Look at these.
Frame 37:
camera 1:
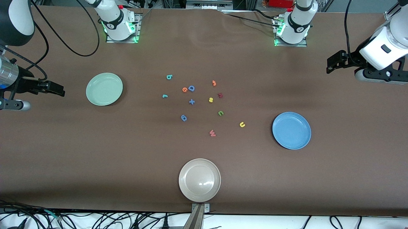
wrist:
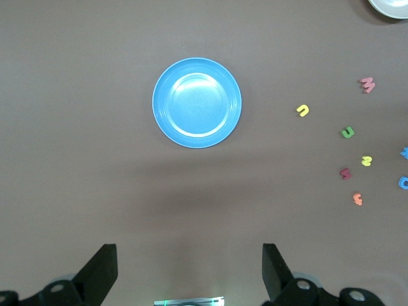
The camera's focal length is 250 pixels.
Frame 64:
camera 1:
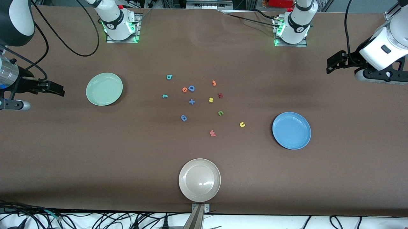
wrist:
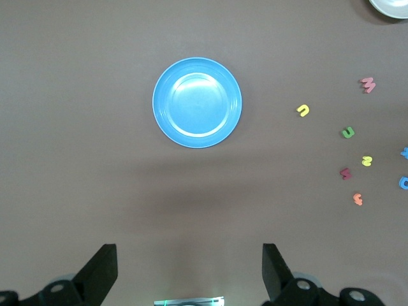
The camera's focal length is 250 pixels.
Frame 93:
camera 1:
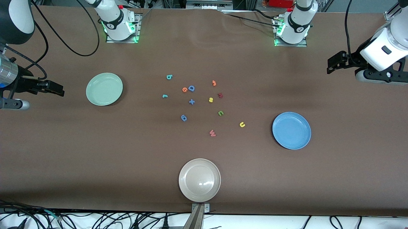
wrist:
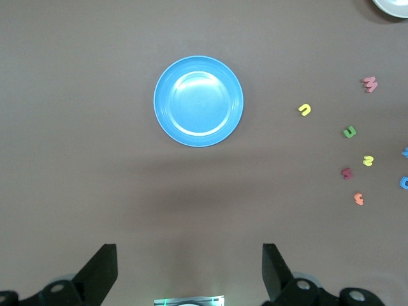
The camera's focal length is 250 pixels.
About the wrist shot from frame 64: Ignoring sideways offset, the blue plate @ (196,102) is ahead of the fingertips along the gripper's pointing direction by forty-two centimetres.
